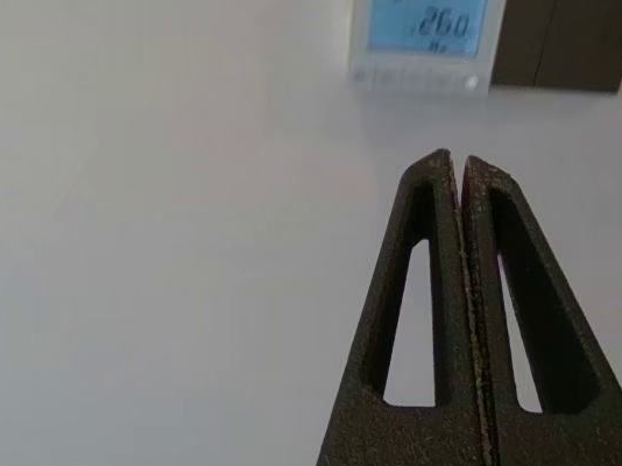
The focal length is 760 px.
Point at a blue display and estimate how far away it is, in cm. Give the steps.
Location: (428, 5)
Opposite edges: (370, 5), (482, 17)
Apparent size = √((482 - 370)² + (17 - 5)²) = 113 px
Real size ≈ 6.3 cm
Distance = focal length · real size / apparent size = 760 · 6.3 / 113 = 42.4 cm
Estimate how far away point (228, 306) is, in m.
0.538
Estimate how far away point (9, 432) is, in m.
0.583
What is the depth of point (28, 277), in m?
0.505
